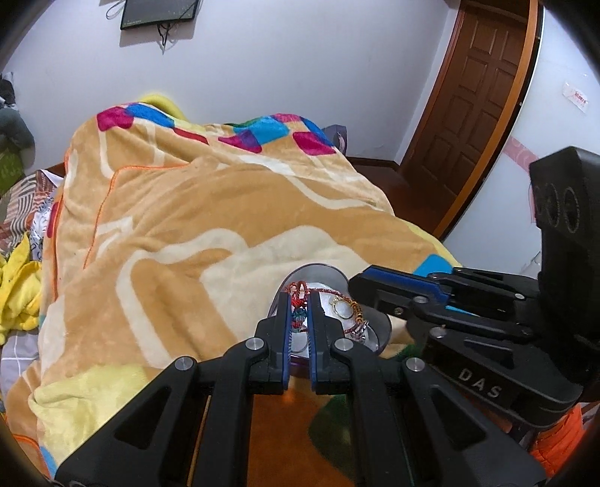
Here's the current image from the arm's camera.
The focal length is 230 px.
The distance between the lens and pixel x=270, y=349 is 3 inches.
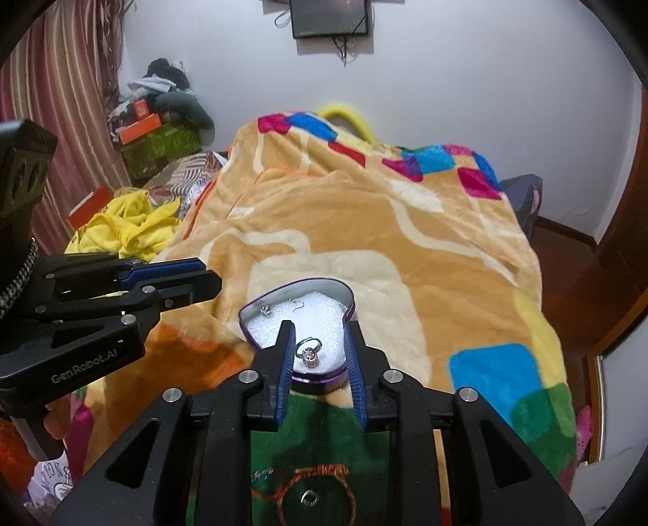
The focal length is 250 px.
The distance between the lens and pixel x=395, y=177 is 23 inches.
